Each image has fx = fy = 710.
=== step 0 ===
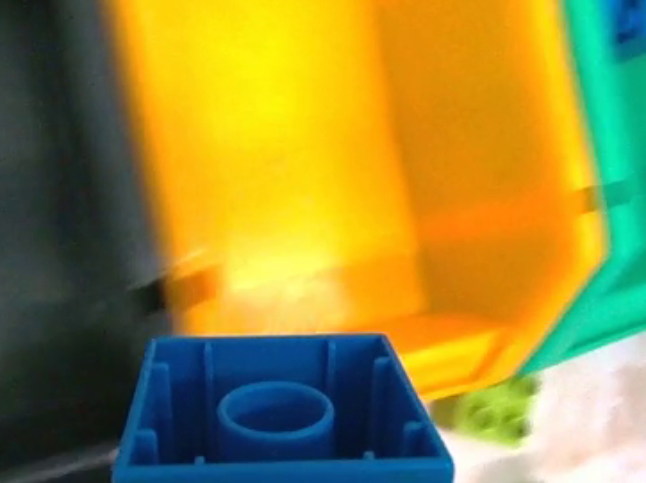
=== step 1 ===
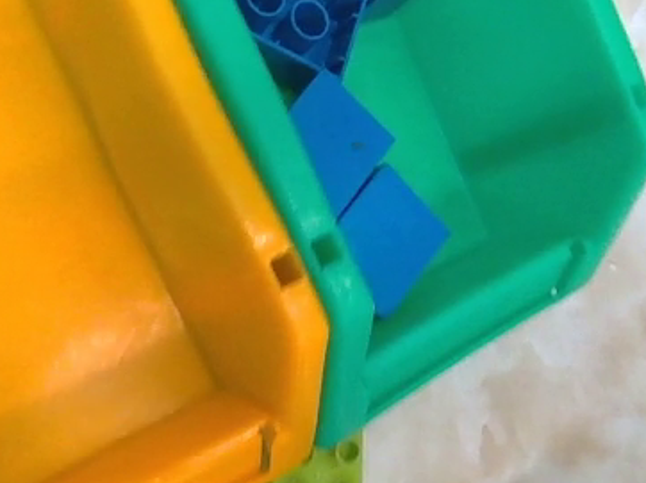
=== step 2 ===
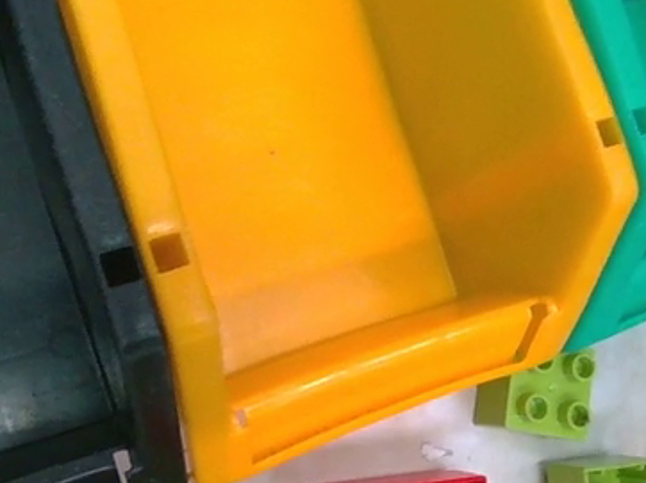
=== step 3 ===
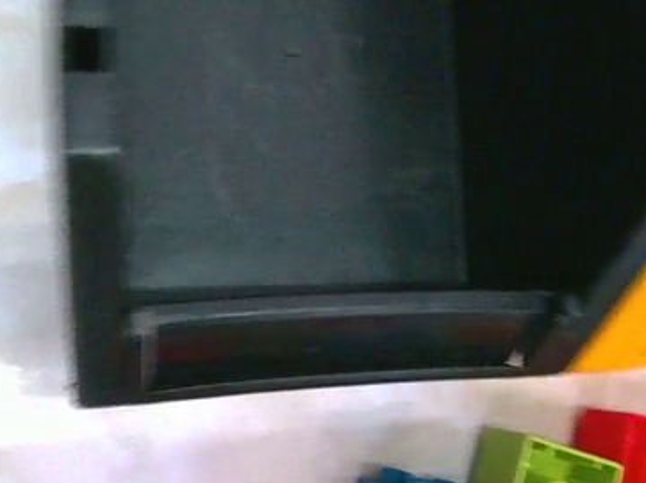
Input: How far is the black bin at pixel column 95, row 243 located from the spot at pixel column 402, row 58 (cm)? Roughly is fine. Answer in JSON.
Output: {"value_cm": 13}
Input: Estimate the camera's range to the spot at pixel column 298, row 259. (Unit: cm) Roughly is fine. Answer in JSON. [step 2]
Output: {"value_cm": 23}
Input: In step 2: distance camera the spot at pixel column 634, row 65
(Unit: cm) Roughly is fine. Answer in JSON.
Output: {"value_cm": 19}
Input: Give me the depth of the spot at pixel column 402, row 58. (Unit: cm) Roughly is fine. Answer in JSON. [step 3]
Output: {"value_cm": 21}
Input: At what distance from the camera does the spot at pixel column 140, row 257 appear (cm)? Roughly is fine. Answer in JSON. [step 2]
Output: {"value_cm": 14}
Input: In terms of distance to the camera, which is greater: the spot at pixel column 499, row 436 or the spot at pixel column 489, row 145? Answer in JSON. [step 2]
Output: {"value": "spot at pixel column 499, row 436"}
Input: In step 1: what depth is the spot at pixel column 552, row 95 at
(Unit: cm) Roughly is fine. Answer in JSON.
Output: {"value_cm": 23}
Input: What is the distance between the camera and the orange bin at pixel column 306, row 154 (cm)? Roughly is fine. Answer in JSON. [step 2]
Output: {"value_cm": 24}
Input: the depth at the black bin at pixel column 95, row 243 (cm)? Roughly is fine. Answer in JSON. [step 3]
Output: {"value_cm": 11}
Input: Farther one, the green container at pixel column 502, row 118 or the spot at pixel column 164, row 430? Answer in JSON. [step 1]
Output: {"value": "green container at pixel column 502, row 118"}
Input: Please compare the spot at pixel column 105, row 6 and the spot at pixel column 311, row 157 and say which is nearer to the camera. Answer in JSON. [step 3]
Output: {"value": "spot at pixel column 105, row 6"}
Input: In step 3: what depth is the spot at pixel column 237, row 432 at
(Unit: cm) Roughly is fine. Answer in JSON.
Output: {"value_cm": 18}
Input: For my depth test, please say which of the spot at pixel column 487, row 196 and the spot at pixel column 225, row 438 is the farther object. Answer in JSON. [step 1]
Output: {"value": "spot at pixel column 487, row 196"}
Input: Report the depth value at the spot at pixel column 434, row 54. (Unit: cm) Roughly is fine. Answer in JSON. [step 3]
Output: {"value_cm": 21}
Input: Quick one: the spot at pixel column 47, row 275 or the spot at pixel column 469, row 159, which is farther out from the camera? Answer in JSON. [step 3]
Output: {"value": "spot at pixel column 469, row 159"}
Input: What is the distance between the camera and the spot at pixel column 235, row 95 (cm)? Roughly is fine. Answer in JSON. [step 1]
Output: {"value_cm": 16}
